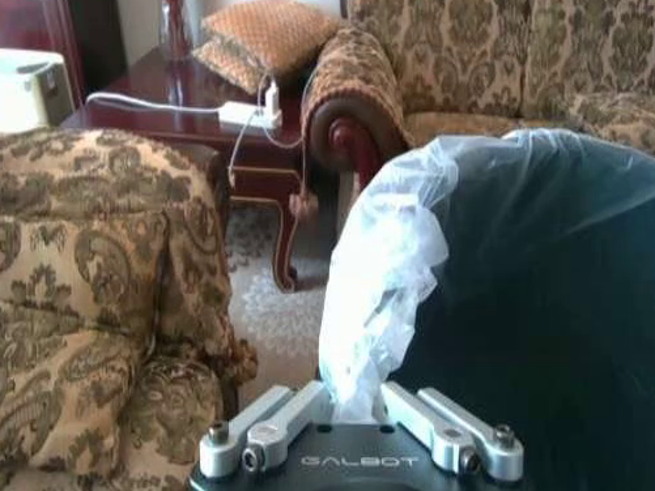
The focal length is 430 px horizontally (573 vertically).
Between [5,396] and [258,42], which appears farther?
[258,42]

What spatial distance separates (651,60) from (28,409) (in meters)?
2.235

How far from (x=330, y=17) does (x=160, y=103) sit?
0.749 meters

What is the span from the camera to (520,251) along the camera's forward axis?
226mm

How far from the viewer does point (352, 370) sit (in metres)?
0.160

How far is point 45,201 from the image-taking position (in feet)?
2.711

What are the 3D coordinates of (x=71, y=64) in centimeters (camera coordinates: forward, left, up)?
(172.9, 106.7, 56.5)

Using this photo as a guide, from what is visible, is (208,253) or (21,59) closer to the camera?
(208,253)

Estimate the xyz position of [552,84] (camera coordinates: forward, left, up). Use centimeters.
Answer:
(176.0, -93.8, 50.7)

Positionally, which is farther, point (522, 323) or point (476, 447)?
point (522, 323)

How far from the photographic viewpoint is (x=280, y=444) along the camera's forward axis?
12.8 centimetres

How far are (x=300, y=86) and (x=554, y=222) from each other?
5.018 ft

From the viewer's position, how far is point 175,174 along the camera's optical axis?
871 mm

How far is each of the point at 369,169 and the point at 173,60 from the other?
1.075 m

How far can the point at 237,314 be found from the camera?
1.578 m

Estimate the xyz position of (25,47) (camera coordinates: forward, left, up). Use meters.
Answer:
(1.729, 1.261, 0.620)

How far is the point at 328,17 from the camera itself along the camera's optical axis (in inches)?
69.89

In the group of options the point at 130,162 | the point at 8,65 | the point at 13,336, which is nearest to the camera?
the point at 13,336

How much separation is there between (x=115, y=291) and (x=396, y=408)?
757 mm

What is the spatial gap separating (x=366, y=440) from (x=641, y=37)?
6.952 feet

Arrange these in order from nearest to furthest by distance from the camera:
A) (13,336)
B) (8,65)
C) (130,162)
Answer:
(13,336) → (130,162) → (8,65)

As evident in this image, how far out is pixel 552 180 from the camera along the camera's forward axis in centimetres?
21.7

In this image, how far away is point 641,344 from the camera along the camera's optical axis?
231 mm
